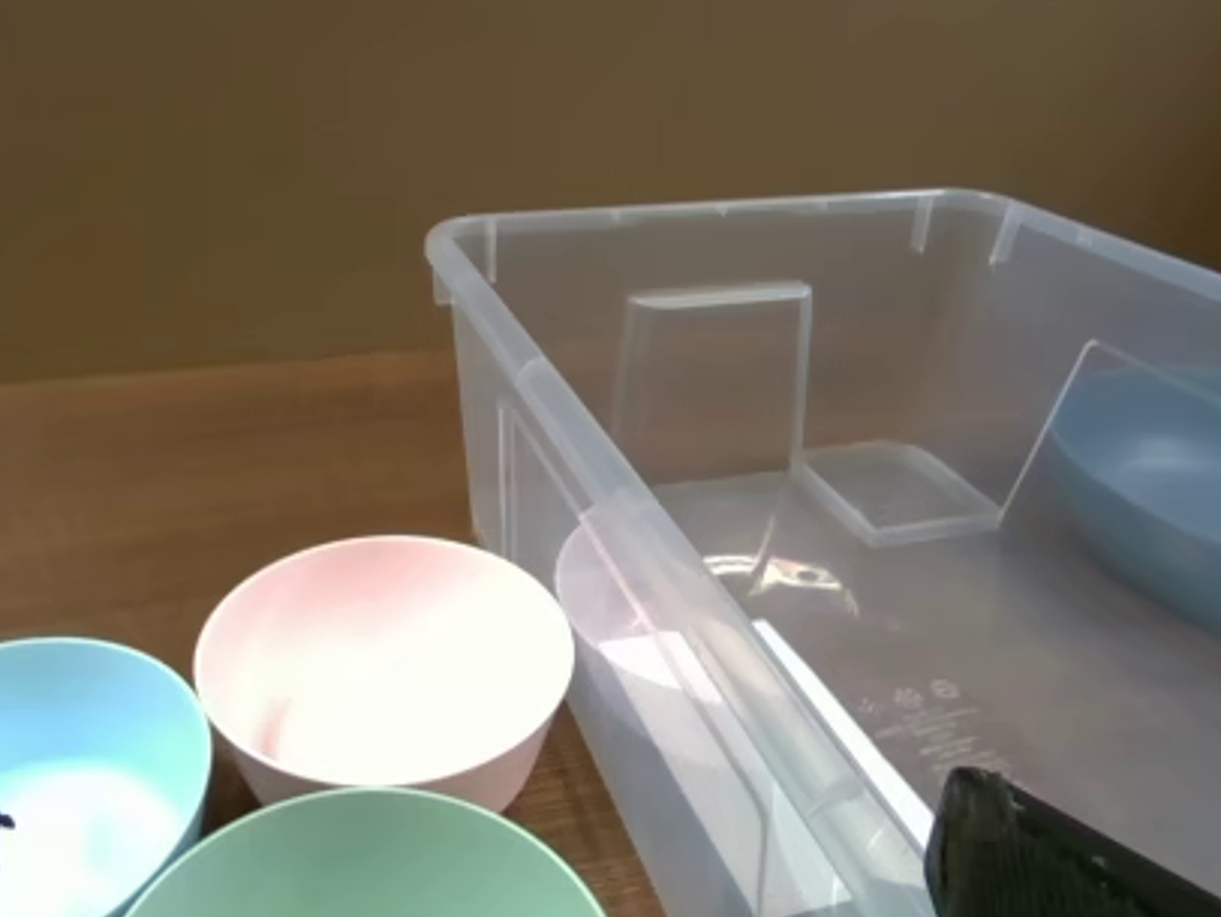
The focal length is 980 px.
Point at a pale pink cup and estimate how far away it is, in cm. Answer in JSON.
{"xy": [383, 662], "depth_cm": 35.8}
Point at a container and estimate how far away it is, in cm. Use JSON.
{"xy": [951, 485], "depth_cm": 48.2}
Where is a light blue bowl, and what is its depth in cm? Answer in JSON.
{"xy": [61, 711], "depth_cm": 31.3}
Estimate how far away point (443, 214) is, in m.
0.587
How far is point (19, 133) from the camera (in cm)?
51.6
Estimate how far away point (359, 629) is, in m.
0.359
